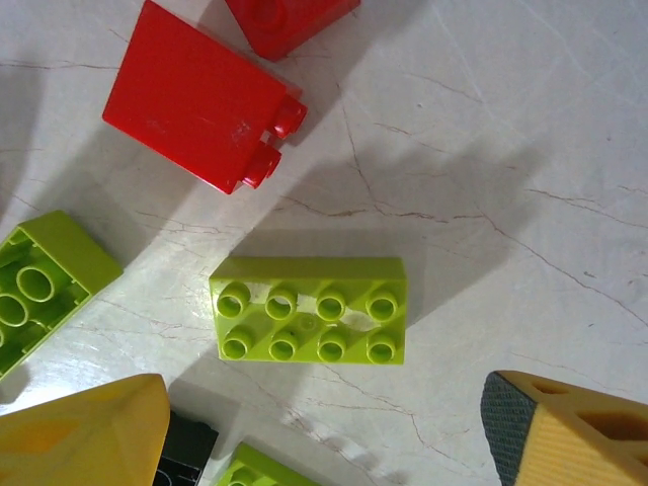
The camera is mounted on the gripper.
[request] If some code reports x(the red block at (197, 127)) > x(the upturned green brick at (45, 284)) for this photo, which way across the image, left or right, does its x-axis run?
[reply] Right.
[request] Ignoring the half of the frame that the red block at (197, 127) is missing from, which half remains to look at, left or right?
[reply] Left.
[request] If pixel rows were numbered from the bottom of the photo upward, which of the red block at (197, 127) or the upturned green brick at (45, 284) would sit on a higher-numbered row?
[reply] The red block.
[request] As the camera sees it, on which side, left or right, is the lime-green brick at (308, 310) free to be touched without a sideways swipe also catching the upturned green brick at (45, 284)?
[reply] Right.
